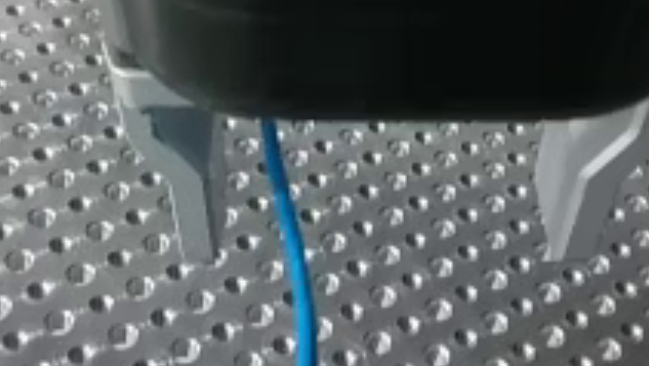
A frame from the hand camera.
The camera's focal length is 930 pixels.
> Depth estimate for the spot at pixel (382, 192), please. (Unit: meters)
0.358 meters
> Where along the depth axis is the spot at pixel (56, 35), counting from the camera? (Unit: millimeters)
389 millimeters
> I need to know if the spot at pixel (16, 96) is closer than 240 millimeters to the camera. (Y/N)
N
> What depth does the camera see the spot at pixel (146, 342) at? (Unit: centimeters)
28.9 centimeters
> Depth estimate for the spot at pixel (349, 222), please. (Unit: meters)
0.343 meters
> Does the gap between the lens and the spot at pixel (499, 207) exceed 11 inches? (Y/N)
Y
